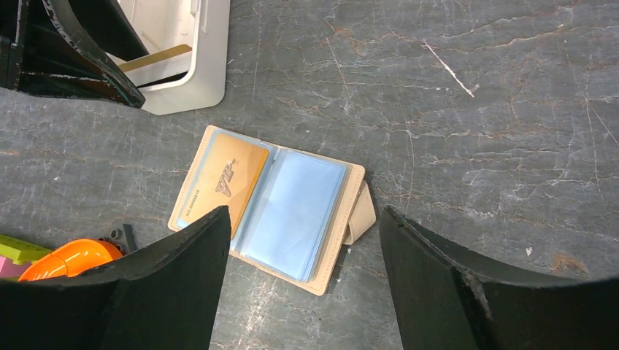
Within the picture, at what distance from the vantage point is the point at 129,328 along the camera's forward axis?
6.5 centimetres

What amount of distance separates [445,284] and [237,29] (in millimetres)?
335

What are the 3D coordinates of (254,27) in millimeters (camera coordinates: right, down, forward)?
(-56, -157, 331)

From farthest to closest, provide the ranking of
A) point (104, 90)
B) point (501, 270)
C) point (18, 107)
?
point (18, 107) > point (104, 90) > point (501, 270)

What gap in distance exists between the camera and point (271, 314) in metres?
0.249

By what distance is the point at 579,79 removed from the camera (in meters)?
0.233

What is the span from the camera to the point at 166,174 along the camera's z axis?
1.025 ft

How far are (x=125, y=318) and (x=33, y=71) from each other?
22.2 cm

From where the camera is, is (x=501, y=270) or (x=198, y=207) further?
(x=198, y=207)

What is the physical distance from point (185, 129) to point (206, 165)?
0.198 feet

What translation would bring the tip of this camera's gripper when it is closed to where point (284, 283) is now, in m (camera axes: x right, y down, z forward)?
(-0.017, 0.069, 0.103)

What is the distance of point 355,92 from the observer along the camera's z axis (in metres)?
0.280

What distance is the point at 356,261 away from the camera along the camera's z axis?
0.242 meters

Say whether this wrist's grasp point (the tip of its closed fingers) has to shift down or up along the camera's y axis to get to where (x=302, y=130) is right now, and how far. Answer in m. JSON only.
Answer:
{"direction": "up", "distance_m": 0.058}

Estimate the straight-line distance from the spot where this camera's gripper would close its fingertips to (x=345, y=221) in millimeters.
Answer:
93

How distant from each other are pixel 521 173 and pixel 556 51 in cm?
10.3

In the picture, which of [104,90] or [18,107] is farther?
[18,107]

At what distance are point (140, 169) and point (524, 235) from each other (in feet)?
1.123

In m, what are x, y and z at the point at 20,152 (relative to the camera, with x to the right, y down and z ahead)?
(-0.351, -0.028, 0.381)

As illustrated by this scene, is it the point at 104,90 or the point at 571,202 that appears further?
the point at 104,90

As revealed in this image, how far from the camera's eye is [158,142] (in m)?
0.325

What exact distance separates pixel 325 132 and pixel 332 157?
0.024 meters

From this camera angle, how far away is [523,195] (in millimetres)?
223

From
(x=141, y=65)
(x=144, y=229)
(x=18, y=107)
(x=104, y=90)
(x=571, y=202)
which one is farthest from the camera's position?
(x=18, y=107)

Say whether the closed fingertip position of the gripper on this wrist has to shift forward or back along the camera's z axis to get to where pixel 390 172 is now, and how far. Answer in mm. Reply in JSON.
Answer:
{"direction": "forward", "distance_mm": 103}

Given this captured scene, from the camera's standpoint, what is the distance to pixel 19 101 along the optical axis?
1.338ft

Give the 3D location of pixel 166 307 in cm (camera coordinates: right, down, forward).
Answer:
(-3.7, 3.4, 8.2)
